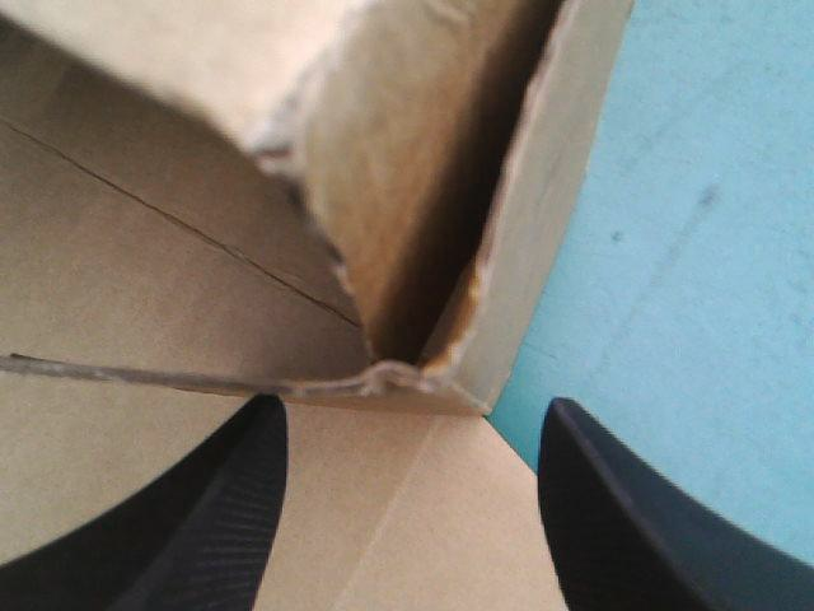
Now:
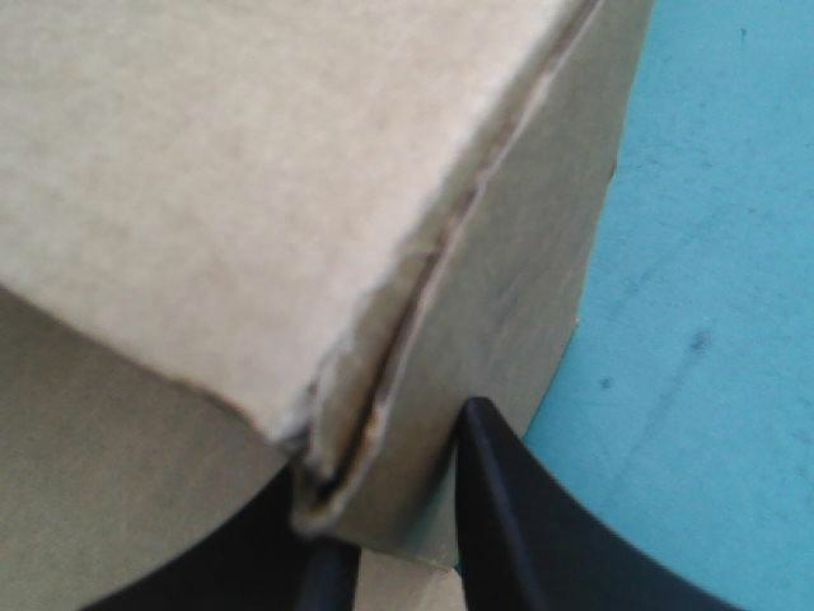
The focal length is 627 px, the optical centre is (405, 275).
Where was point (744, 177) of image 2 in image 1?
[762, 34]
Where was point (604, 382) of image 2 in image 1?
[615, 235]
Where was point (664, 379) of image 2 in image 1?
[672, 233]
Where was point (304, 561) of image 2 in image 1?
on the gripper
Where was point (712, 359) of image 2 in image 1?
[720, 214]
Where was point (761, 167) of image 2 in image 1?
[779, 24]
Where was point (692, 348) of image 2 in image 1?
[701, 203]
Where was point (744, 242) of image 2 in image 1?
[758, 100]
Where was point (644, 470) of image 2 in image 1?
[648, 317]
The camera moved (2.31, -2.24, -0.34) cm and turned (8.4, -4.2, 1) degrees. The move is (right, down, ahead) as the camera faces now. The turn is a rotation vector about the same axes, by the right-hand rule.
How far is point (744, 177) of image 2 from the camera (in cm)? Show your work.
Same point in image 1: (762, 34)
Lens distortion: small
Corrected for the turn = (762, 34) rotated by (-8.4, 4.2, -1) degrees = (804, 120)
Shift in x = 804 - 744 = 60 px
Pixels from centre = 804 - 405 = 399 px
Depth = (focal length · move right - pixels from centre · move ahead) / shift = (627 · 2.31 - 399 · (-0.34)) / 60 = (1448.37 - (-135.66)) / 60 = 1584.03 / 60 = 26.4 cm
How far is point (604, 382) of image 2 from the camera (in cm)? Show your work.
Same point in image 1: (615, 235)
Lens distortion: small
Corrected for the turn = (615, 235) rotated by (-8.4, 4.2, -1) degrees = (668, 323)
Shift in x = 668 - 604 = 64 px
Pixels from centre = 668 - 405 = 263 px
Depth = (focal length · move right - pixels from centre · move ahead) / shift = (627 · 2.31 - 263 · (-0.34)) / 64 = (1448.37 - (-89.42)) / 64 = 1537.79 / 64 = 24.0 cm
